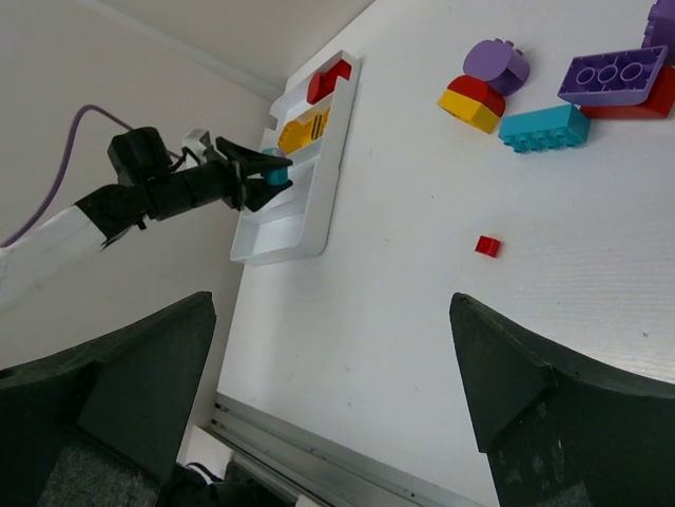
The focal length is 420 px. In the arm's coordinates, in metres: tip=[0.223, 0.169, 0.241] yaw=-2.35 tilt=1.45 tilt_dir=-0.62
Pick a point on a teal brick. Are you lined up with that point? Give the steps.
Teal brick: at (556, 127)
Spot straight below the gripper: (618, 380)
Gap right in the picture ≈ 0.023 m (measured parallel to the ground, though from here the point appears left of the landing spot)
Gap up in the picture ≈ 0.186 m
Picture right, in the arm's axes = (cos(yaw), sin(yaw)) = (cos(-2.35), sin(-2.35)) = (-0.703, -0.711)
Picture up, in the arm's axes = (-sin(yaw), cos(yaw)) = (0.711, -0.703)
Move = gap right · picture right + gap up · picture up = 0.023 · (-0.703, -0.711) + 0.186 · (0.711, -0.703) = (0.116, -0.147) m
Goal = tip + move = (0.223, 0.169) + (0.116, -0.147) = (0.339, 0.022) m
Distance to move = √(0.116² + (-0.147)²) = 0.187 m
Lined up (within 0.02 m)? 0.187 ≥ 0.02, so no
